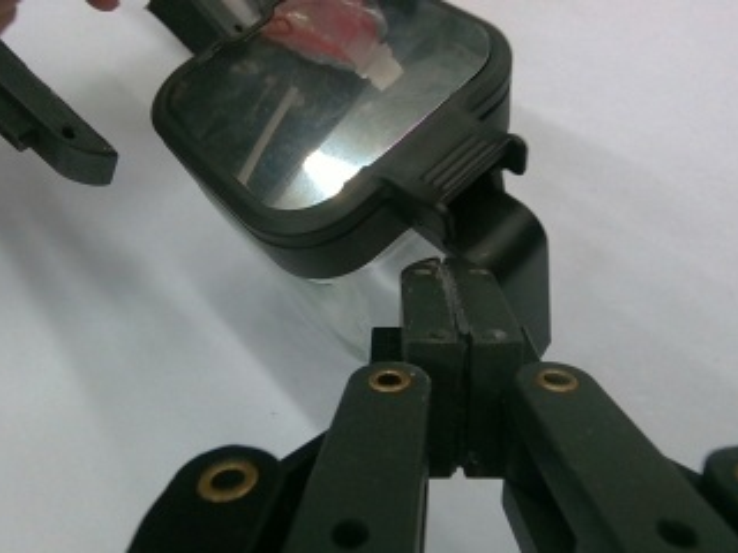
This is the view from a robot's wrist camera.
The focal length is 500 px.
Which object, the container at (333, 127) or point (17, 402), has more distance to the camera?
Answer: point (17, 402)
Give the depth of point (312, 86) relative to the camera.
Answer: 12.6 cm
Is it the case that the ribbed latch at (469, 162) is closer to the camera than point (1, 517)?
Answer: yes
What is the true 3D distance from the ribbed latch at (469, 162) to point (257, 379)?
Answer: 11.6 cm
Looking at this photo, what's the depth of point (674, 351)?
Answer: 14.5 cm
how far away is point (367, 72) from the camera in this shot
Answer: 12.3 cm
